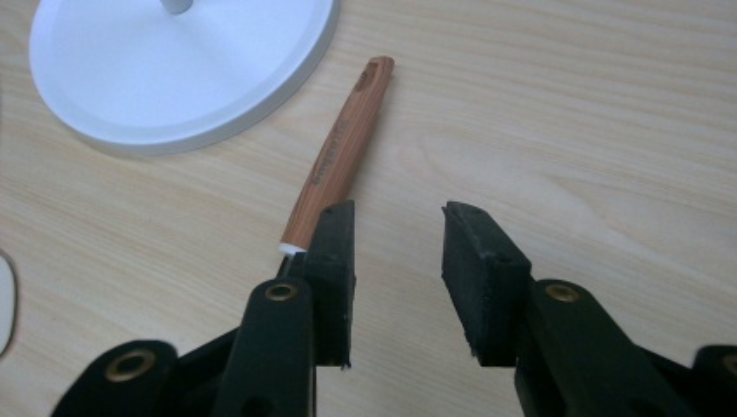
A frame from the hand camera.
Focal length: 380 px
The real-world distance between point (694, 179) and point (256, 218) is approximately 222 millimeters.
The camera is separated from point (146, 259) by 206 millimeters.
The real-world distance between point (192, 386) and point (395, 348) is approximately 127 millimeters.
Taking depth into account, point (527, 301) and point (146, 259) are 203 millimeters apart.
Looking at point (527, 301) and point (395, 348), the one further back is point (395, 348).
